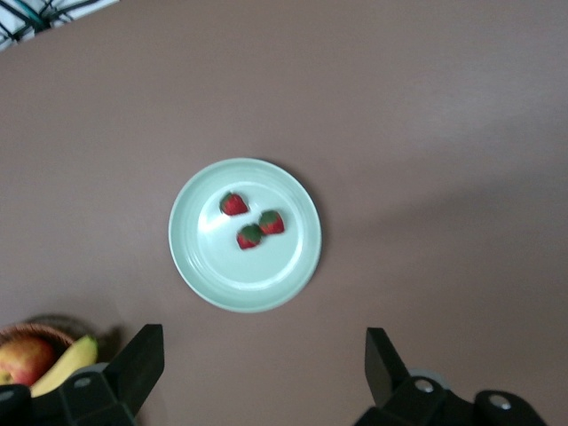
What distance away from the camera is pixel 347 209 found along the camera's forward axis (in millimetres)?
453

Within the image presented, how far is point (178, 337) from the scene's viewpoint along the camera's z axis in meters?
0.490

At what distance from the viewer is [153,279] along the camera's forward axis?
48.5cm

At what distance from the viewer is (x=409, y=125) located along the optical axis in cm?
43.6

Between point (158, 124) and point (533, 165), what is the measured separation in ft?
1.603

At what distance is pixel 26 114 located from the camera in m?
0.480

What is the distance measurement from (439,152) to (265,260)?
26.5 centimetres

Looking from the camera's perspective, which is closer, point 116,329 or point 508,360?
point 508,360

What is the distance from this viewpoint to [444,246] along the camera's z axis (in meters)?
0.445

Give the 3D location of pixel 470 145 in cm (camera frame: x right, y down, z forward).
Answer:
(23.2, -8.9, 43.1)

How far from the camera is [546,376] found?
447mm

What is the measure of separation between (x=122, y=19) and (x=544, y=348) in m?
0.707

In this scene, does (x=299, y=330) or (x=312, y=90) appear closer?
(x=312, y=90)

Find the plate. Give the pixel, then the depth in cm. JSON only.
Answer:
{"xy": [222, 271], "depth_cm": 47.0}

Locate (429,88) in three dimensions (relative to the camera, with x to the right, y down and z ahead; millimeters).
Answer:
(180, -162, 430)

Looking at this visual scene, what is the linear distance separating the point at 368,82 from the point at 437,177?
0.492 ft

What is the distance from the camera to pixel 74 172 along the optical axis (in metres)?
0.481

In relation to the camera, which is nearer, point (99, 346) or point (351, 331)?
point (351, 331)
